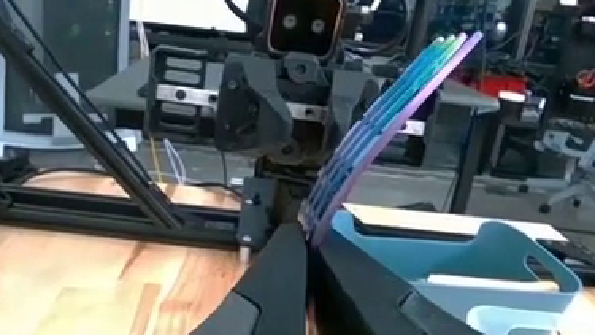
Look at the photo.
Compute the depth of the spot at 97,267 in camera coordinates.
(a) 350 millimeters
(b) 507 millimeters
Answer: (b) 507 millimeters
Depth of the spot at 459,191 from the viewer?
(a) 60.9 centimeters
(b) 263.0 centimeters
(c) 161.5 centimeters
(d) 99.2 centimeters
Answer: (b) 263.0 centimeters
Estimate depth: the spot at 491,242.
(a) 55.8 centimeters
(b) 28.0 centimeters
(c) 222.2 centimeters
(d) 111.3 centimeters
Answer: (a) 55.8 centimeters
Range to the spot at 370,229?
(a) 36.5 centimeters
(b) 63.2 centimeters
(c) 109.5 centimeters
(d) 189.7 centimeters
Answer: (b) 63.2 centimeters
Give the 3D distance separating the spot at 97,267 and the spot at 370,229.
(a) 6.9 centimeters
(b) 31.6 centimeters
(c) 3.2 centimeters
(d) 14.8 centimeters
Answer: (b) 31.6 centimeters
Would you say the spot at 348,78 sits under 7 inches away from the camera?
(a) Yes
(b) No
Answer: (b) No
